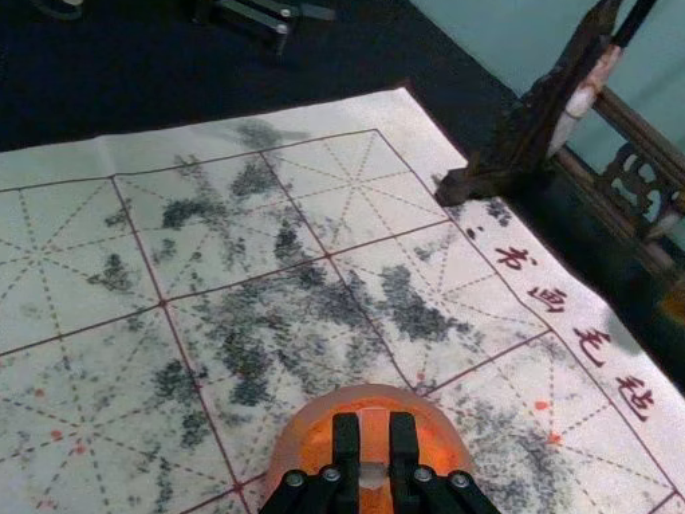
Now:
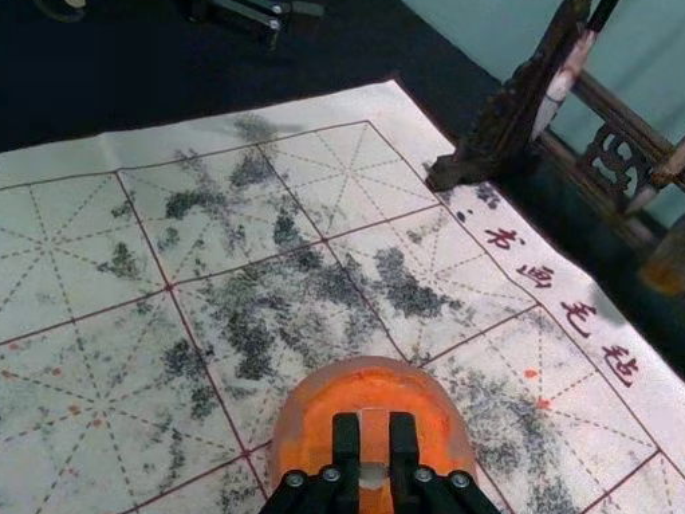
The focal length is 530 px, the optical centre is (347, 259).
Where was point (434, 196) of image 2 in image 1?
[444, 211]
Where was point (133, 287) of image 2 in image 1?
[125, 302]
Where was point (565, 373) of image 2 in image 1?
[577, 406]
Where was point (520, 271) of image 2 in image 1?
[532, 294]
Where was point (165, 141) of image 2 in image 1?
[164, 146]
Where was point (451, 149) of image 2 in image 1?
[462, 163]
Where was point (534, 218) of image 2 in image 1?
[547, 237]
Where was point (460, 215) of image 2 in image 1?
[470, 232]
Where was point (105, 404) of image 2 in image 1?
[89, 429]
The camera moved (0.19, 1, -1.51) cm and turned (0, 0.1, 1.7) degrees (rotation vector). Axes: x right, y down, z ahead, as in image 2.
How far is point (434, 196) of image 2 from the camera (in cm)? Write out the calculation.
In image 1: (444, 211)
Lens distortion: small
Without the rotation = (444, 211) rotated by (0, -0.1, -1.7) degrees = (442, 208)
Parallax in y = 208 − 196 = 12 px
Pixels from centre = 208 − 259 = -51 px
Depth = (focal length × move down − pixels from centre × move ahead) ÷ parallax = (530 × 1 − (-51) × (-1.51)) ÷ 12 = (530 − 77.01) ÷ 12 = 452.99 ÷ 12 = 37.7 cm
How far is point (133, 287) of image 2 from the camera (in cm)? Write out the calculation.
In image 1: (125, 302)
Lens distortion: small
Without the rotation = (125, 302) rotated by (0, -0.1, -1.7) degrees = (125, 309)
Parallax in y = 309 − 287 = 22 px
Pixels from centre = 309 − 259 = 50 px
Depth = (focal length × move down − pixels from centre × move ahead) ÷ parallax = (530 × 1 − 50 × (-1.51)) ÷ 22 = (530 − (-75.5)) ÷ 22 = 605.5 ÷ 22 = 27.5 cm
